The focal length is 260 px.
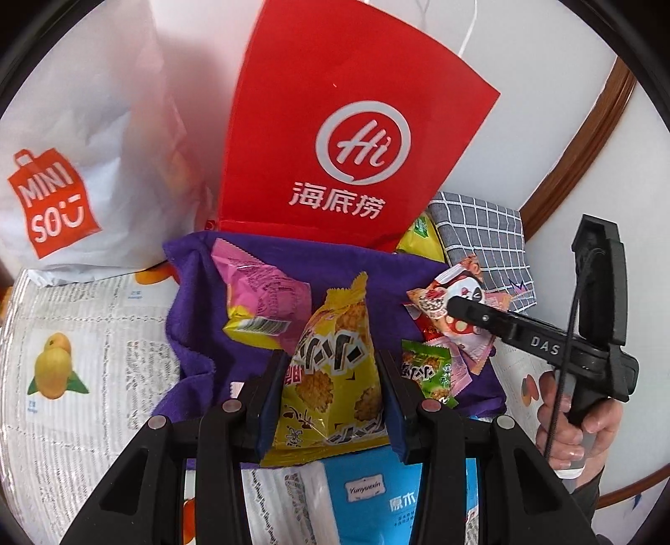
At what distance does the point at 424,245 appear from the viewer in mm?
347

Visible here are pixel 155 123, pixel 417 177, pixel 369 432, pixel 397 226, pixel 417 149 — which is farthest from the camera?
pixel 397 226

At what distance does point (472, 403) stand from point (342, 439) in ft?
0.696

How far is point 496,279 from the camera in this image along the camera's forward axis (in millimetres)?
395

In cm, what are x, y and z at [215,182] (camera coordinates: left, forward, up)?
(14.2, 27.6, 13.5)

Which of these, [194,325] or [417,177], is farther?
[417,177]

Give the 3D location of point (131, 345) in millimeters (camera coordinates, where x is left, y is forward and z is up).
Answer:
(174, 171, -47)

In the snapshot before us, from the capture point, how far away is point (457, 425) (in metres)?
0.065

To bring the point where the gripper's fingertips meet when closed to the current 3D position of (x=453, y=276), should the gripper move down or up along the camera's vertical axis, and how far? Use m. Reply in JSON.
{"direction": "up", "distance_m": 0.049}

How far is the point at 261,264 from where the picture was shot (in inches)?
7.49

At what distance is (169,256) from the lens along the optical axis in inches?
7.88

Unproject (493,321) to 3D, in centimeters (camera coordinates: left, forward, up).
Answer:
(-12.3, 16.6, -2.3)

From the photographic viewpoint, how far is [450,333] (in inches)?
8.09

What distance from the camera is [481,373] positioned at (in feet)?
0.873

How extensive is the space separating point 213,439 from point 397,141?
0.237m

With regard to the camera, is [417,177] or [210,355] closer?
[210,355]

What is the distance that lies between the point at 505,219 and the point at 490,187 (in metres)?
0.077

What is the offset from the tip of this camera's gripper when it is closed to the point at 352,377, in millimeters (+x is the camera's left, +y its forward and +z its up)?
(-8, -43, 4)

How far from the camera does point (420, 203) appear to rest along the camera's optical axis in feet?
0.876

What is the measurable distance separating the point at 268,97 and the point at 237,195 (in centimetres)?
9.5

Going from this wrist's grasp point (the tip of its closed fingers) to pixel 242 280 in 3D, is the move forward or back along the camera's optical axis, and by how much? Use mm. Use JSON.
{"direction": "forward", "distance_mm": 55}

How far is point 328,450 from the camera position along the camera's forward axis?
3.91 inches

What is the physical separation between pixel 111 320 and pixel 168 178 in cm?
13.9

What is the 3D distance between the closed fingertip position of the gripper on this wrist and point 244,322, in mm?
65

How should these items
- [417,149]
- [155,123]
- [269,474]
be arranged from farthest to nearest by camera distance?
[417,149]
[269,474]
[155,123]

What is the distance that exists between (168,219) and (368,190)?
0.190 m

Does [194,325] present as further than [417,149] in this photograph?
No
